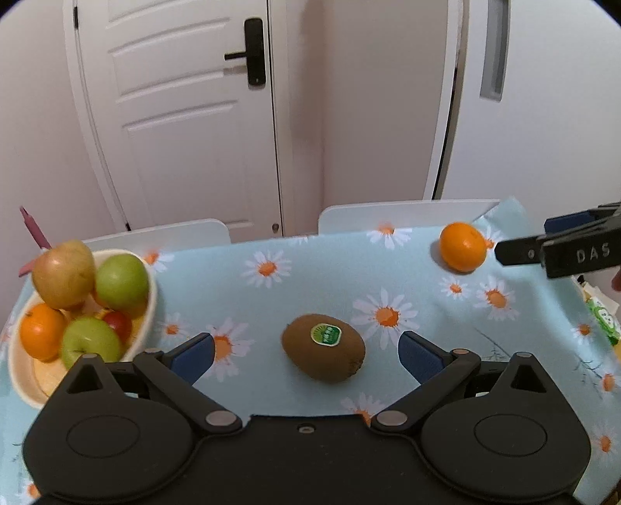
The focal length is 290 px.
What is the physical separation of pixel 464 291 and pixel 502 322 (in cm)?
5.5

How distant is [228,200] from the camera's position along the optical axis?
48.71 inches

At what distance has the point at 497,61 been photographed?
0.265 m

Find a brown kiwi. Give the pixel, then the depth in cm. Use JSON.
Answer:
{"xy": [323, 348], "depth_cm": 19.5}

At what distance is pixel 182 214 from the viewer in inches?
48.85

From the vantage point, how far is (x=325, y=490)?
4.1cm

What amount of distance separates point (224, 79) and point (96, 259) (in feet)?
2.997

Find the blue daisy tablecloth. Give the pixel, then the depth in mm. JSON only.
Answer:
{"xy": [311, 272], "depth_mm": 300}

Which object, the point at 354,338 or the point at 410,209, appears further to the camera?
the point at 410,209

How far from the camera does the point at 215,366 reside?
0.222m

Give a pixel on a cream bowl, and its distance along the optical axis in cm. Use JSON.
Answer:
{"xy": [150, 311], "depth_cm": 21.8}

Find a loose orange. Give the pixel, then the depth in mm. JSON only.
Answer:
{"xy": [463, 246], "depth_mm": 277}

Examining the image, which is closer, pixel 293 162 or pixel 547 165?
pixel 547 165

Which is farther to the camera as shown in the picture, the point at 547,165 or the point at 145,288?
the point at 547,165

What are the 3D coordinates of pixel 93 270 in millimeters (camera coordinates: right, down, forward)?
(-204, 2, 222)

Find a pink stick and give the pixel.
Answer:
(35, 229)

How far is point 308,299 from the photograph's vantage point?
0.900 ft

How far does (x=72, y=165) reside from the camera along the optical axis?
809 mm

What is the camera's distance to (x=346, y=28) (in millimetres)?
559

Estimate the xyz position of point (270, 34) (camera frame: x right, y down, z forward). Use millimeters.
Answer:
(-131, -834, 774)

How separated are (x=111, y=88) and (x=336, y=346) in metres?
1.239

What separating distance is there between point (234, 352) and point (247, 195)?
1098mm
